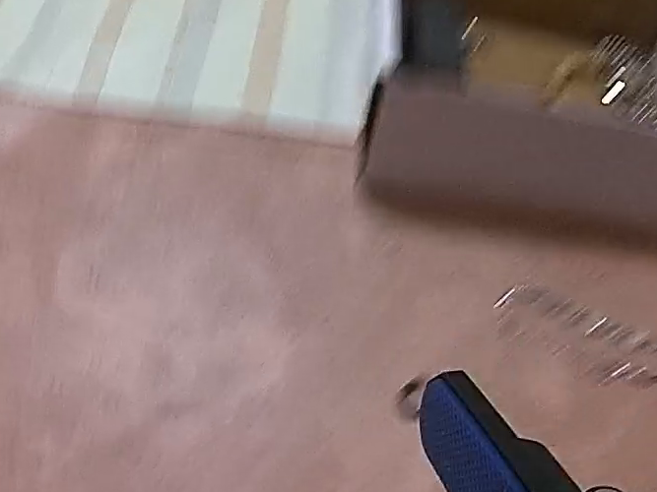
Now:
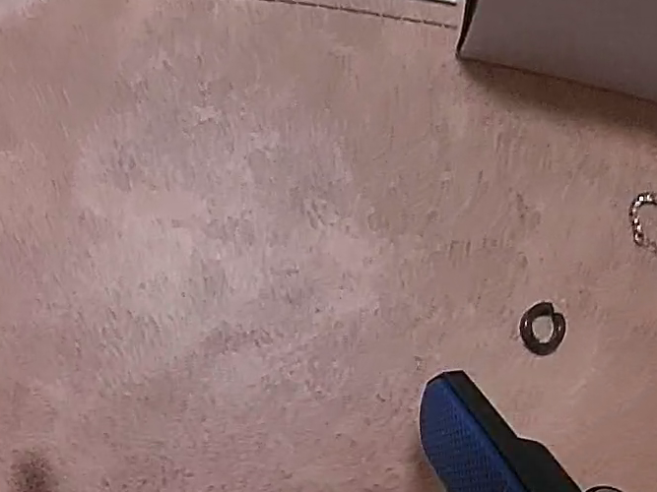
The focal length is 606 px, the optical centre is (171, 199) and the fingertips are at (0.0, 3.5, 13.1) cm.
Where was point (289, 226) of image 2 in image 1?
[220, 321]
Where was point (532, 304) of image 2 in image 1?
[410, 380]
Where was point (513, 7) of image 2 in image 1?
[397, 157]
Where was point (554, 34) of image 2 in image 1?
[433, 171]
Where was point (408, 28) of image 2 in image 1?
[317, 165]
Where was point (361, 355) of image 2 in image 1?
[272, 421]
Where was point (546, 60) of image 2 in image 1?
[433, 185]
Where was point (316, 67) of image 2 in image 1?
[244, 194]
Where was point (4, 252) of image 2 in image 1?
out of view
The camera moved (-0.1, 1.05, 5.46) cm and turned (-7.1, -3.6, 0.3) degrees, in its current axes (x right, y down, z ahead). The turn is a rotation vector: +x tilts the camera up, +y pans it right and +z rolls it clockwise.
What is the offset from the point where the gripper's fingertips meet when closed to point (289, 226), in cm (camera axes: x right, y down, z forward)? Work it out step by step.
Same point in image 1: (220, 321)
Lens distortion: small
Without the rotation = (220, 321) rotated by (7.1, 3.6, -0.3) degrees = (258, 245)
Parallax in x = 258 - 289 = -31 px
Pixels from centre = 258 - 171 = 87 px
Depth = (focal length * move right - pixels from centre * move ahead) / parallax = (606 * (-0.1) - 87 * 5.46) / (-31) = (-60.6 - 475.02) / (-31) = -535.62 / (-31) = 17.3 cm
Right of the camera = (x - centre x) * depth / focal length = (289 - 171) * 17.3 / 606 = 3.4 cm
Down from the camera = (y - centre y) * depth / focal length = (226 - 199) * 17.3 / 606 = 0.8 cm
From the fingertips = (right, down, depth) - fingertips = (3.4, 0.8, 17.3) - (0.0, 3.5, 13.1) = (3.4, -2.7, 4.2) cm
Between the fingers? no
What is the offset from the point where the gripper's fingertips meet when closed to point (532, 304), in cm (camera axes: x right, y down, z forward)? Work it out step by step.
Same point in image 1: (410, 380)
Lens distortion: too large to triangulate
Depth ~ 14.5 cm
Right of the camera ~ 10.1 cm
Down from the camera ~ 3.0 cm
From the fingertips = (right, down, depth) - fingertips = (10.1, 3.0, 14.5) - (0.0, 3.5, 13.1) = (10.1, -0.5, 1.4) cm
Between the fingers? no
